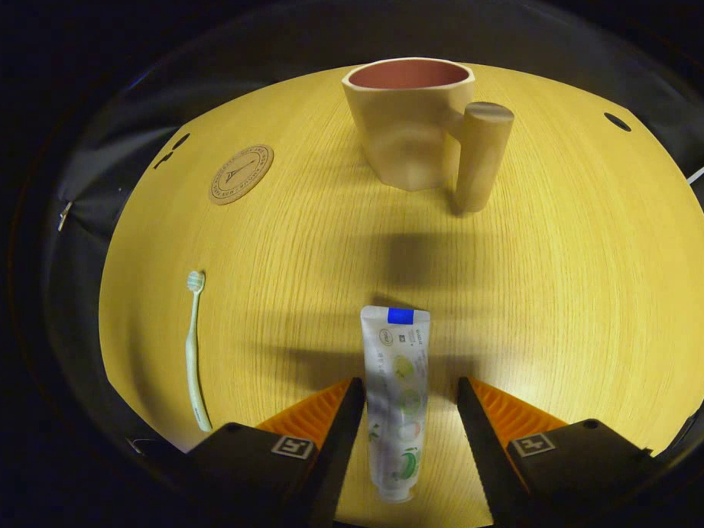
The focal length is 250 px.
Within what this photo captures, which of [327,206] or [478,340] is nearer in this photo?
[478,340]

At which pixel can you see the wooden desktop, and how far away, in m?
(567, 282), 0.122 m

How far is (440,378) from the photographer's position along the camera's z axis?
0.419 ft

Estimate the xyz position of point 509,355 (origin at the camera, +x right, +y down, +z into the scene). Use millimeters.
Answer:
(95, 65, 119)

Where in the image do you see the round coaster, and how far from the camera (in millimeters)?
(241, 173), 251 millimeters

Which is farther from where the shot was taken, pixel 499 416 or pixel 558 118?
pixel 558 118

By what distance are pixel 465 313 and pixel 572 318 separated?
0.08m

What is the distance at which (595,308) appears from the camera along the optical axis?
0.352 feet

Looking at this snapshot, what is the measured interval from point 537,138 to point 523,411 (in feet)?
0.92

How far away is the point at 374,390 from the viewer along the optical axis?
0.12m

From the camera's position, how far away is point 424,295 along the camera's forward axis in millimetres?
149

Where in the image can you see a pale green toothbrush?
(193,351)

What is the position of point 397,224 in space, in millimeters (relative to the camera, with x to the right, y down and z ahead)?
(32, -33, 173)

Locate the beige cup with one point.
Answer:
(406, 130)

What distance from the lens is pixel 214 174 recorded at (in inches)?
10.79

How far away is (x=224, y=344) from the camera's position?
17.7 centimetres

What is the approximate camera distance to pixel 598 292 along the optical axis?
0.11m

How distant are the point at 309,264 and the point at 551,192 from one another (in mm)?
209

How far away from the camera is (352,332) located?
0.15 metres

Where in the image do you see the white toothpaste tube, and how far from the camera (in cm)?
(396,396), 10.9 cm

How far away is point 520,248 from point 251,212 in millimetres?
232

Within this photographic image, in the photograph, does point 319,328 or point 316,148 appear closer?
point 319,328
